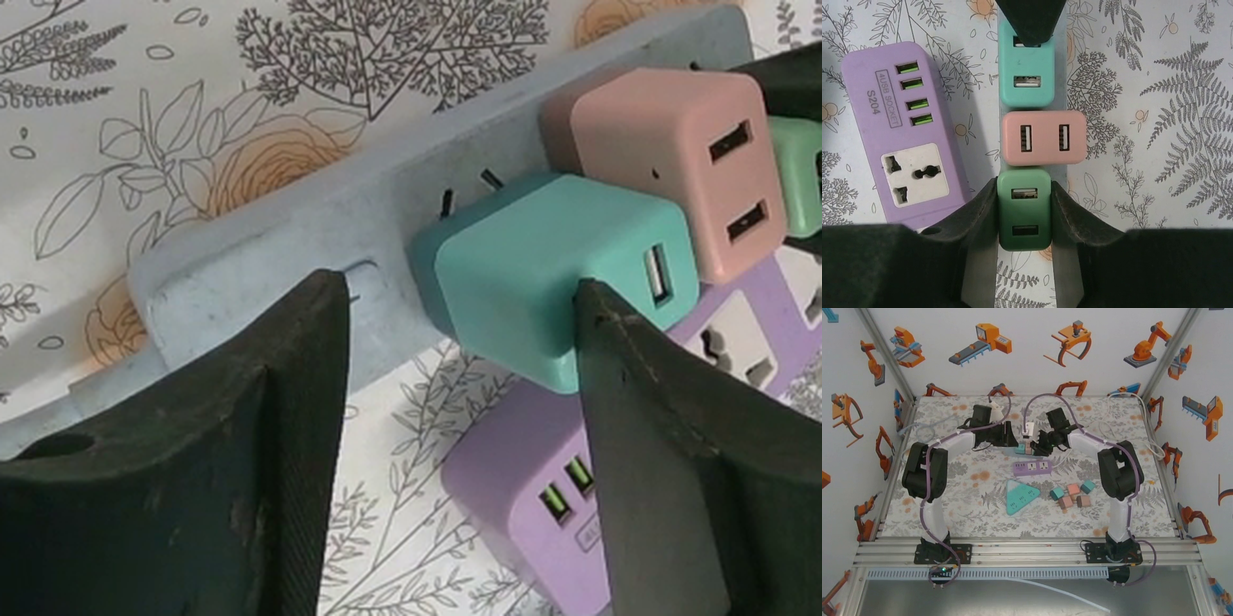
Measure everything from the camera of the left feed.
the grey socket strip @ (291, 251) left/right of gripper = Left
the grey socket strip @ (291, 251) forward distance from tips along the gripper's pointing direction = 1.7 centimetres
